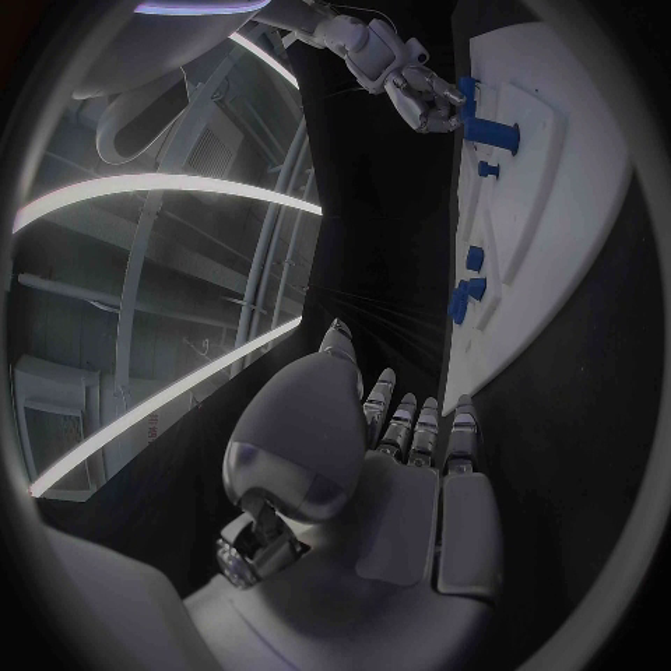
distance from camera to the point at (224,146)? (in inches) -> 72 inches
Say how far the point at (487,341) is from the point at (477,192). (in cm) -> 18 centimetres
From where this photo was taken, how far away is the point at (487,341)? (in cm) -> 14 centimetres
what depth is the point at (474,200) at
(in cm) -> 20 centimetres
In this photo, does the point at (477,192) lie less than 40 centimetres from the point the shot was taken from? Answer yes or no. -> yes
